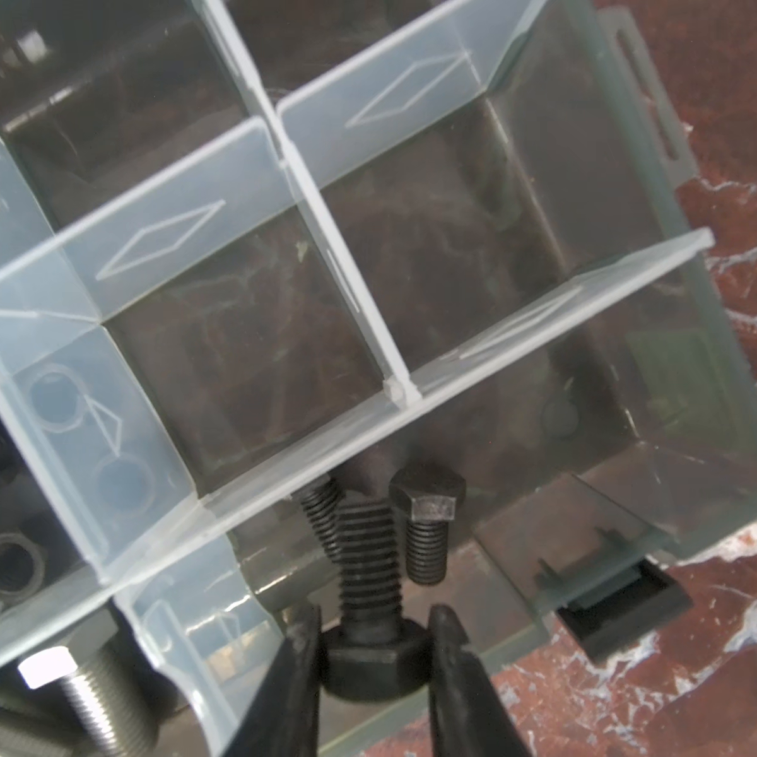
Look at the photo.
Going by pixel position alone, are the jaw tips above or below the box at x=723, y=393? The jaw tips appear below the box at x=723, y=393 in the image.
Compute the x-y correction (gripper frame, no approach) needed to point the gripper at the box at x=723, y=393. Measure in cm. Move the gripper 9.4 cm right and 3.5 cm up.
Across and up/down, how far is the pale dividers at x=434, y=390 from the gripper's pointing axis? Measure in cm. Shift 1.5 cm right and 4.4 cm up.
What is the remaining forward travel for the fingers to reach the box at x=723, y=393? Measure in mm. Close to 35 mm.
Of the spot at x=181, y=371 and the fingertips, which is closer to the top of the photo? The spot at x=181, y=371 is nearer the top of the photo than the fingertips.
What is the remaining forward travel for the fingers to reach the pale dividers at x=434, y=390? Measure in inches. The pale dividers at x=434, y=390: 0.8 in.
